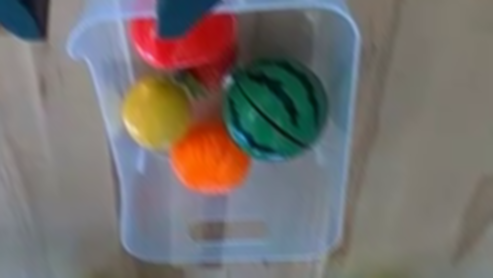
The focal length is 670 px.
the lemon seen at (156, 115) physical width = 4.2 centimeters
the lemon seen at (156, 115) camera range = 40.5 centimeters
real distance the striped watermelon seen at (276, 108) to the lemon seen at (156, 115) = 7.1 centimeters
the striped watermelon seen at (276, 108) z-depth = 38.7 centimeters
